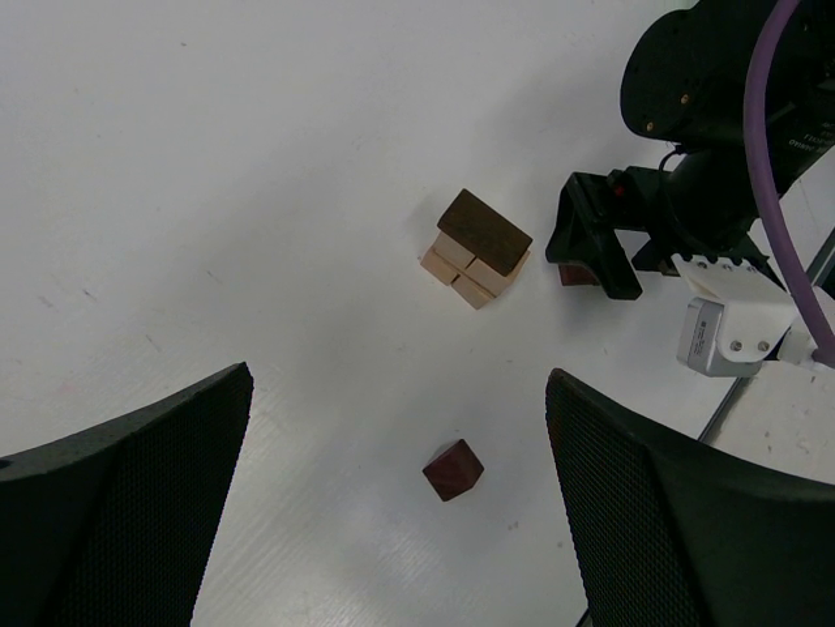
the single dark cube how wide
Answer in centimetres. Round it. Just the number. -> 4
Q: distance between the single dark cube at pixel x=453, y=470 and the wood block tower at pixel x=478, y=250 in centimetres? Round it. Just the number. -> 16
